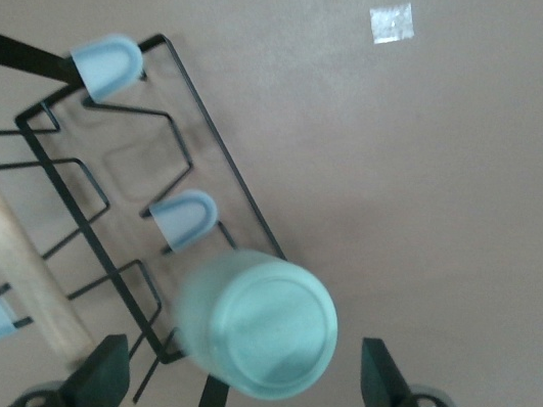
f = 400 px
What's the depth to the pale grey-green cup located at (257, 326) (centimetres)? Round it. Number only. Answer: 17
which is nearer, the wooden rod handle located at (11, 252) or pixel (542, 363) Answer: wooden rod handle located at (11, 252)
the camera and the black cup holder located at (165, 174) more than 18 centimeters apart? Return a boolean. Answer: True
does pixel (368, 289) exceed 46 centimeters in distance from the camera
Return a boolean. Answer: False
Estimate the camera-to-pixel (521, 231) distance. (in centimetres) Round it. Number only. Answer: 31
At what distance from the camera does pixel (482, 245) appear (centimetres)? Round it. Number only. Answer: 31
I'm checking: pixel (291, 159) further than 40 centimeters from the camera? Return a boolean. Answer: False
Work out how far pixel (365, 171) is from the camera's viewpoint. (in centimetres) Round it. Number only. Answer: 31
